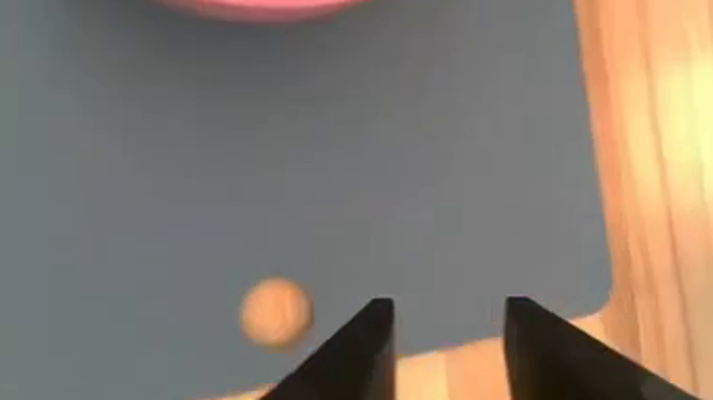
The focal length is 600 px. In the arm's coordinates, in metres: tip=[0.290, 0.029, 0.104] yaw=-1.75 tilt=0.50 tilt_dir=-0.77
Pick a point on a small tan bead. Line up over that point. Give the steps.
Small tan bead: at (275, 310)
Going straight down, the gripper lands at: (335, 282)
Offset right in the image ≈ -0.022 m
Offset up in the image ≈ -0.010 m
Image right, in the arm's axes = (cos(yaw), sin(yaw)) = (cos(-1.75), sin(-1.75)) = (-0.178, -0.984)
Image up, in the arm's axes = (-sin(yaw), cos(yaw)) = (0.984, -0.178)
Move = offset right × image right + offset up × image up = -0.022 × (-0.178, -0.984) + (-0.010) × (0.984, -0.178) = (-0.006, 0.023) m
Goal = tip + move = (0.290, 0.029) + (-0.006, 0.023) = (0.284, 0.052) m
Distance to move = √((-0.006)² + 0.023²) = 0.024 m
Already lined up (within 0.02 m)? 0.024 ≥ 0.02, so no
